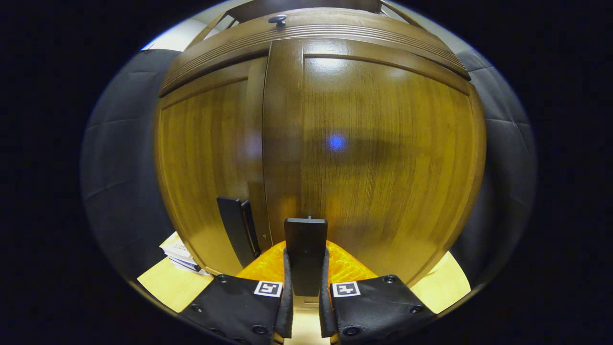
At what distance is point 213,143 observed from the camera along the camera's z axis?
6.42 inches

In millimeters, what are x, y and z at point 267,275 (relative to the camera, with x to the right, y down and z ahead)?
(-27, 75, 81)

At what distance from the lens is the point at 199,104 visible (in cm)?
14.9

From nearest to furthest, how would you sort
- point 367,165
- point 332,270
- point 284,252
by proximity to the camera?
point 332,270
point 284,252
point 367,165

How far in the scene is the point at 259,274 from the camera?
3.15 inches

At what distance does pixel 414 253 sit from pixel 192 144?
1.202 feet

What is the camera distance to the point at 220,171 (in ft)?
0.567

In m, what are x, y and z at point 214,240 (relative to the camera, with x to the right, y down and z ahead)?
(-0.171, 0.133, 0.220)

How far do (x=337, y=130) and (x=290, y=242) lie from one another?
0.119 metres

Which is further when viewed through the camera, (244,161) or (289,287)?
(244,161)

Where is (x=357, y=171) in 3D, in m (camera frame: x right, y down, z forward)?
(0.047, -0.005, 0.144)

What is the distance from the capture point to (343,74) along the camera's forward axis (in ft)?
0.383

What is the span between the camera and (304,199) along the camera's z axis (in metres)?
0.161

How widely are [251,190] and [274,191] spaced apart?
29 millimetres

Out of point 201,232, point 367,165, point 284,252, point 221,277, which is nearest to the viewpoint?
point 221,277

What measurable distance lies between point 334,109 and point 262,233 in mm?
183

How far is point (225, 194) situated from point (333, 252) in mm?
152

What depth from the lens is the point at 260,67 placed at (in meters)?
0.124

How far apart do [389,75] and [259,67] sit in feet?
0.453

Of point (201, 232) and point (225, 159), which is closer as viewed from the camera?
point (225, 159)

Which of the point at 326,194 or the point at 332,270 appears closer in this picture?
the point at 332,270

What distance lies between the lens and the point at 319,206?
160 millimetres

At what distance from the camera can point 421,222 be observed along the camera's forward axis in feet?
0.480
